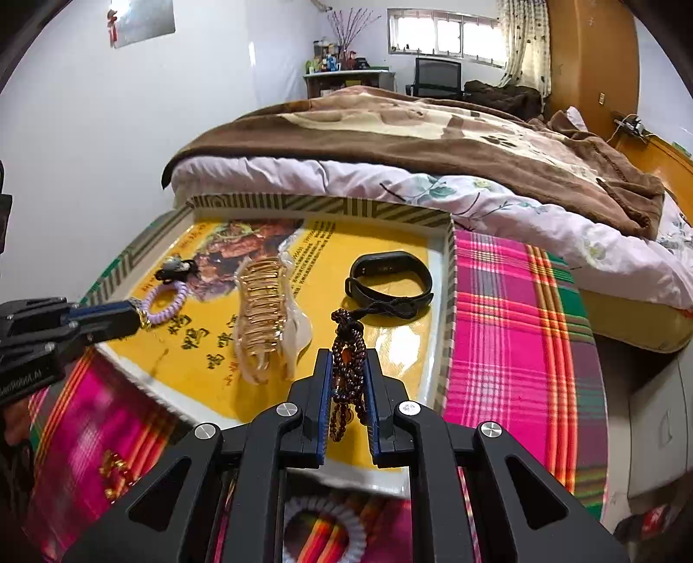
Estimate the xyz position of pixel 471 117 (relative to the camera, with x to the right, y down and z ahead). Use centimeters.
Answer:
(67.5, -92.2, 107.7)

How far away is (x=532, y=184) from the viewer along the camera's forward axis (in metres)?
0.49

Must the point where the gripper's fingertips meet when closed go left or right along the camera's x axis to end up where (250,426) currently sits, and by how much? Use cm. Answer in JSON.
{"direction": "left", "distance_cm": 3.0}

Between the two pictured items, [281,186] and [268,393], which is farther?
[281,186]

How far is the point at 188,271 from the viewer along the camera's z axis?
0.23 metres

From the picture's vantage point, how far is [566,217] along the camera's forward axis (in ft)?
1.25

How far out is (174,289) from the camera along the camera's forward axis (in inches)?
8.81

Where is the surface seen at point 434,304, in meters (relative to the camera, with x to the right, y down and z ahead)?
(0.069, 0.010, 0.197)

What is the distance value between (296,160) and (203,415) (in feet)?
1.87

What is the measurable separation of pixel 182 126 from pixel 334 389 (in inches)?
65.24

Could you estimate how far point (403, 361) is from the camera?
16.8cm

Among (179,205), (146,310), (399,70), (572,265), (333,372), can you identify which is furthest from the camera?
(399,70)

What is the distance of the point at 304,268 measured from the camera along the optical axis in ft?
0.76

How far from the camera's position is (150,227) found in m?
0.34

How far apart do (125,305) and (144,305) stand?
9.1 centimetres

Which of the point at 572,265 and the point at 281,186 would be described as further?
the point at 281,186

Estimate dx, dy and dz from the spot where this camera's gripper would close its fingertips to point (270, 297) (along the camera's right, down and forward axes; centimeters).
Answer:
(-4.4, -3.3, 2.0)

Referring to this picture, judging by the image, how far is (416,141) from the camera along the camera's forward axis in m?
0.62

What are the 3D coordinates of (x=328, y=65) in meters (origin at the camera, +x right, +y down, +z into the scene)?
(-0.148, -2.086, 1.813)

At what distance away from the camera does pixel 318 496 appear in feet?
0.36

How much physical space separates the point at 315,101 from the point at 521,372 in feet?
3.63

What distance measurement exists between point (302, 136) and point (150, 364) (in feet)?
2.32

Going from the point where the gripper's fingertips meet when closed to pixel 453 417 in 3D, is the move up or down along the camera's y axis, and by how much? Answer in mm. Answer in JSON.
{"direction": "down", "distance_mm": 41}

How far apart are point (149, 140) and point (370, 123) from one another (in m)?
1.14

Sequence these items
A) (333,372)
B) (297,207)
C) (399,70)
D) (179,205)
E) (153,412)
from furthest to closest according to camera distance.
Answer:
1. (399,70)
2. (179,205)
3. (297,207)
4. (153,412)
5. (333,372)

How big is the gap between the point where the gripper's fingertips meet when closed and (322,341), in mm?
55
